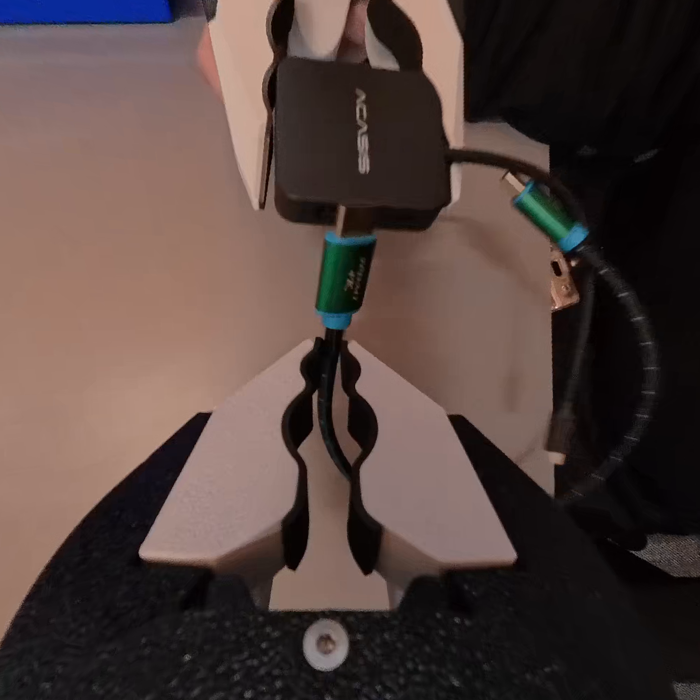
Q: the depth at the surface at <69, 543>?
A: 6.1 centimeters
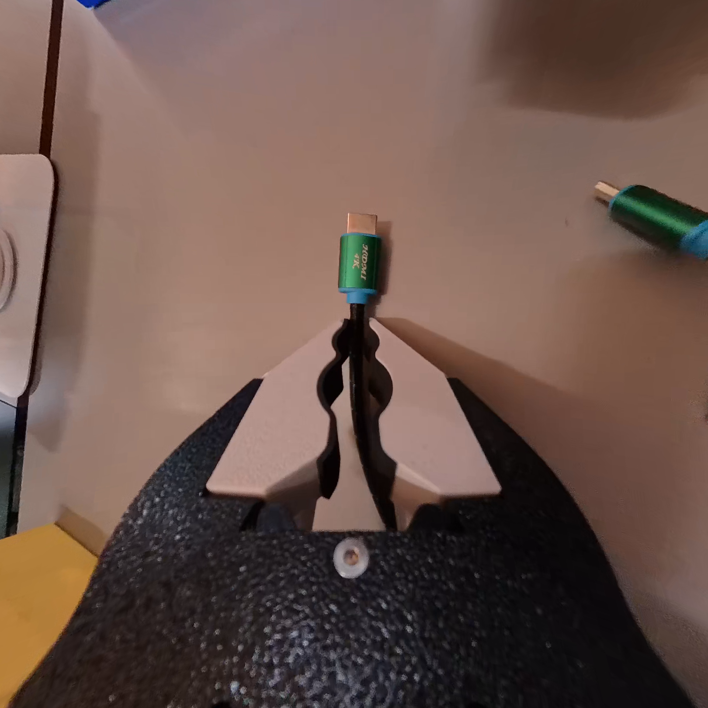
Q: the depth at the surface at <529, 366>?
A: 12.7 centimeters
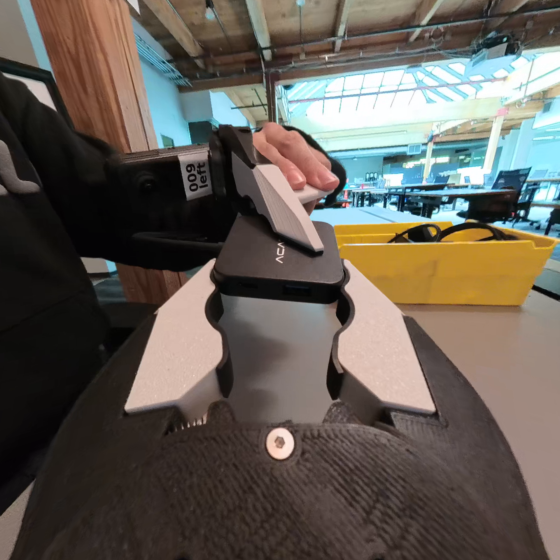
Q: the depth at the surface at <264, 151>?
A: 16.8 centimeters
